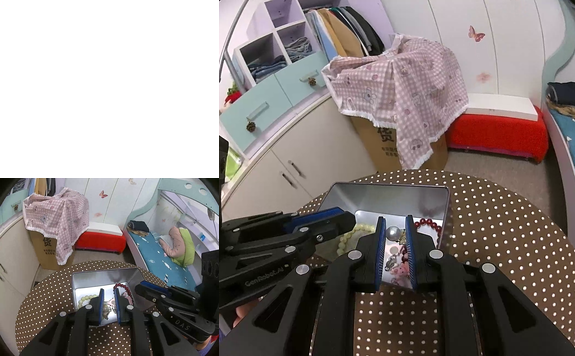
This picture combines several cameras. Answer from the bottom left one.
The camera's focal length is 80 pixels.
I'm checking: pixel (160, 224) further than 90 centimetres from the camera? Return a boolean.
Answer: true
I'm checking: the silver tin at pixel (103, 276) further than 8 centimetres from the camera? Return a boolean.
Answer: true
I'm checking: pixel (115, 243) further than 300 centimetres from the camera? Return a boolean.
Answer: false
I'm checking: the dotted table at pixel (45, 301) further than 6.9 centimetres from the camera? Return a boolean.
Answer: true
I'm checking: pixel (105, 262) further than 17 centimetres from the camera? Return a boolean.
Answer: true
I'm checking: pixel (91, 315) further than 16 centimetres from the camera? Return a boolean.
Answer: false
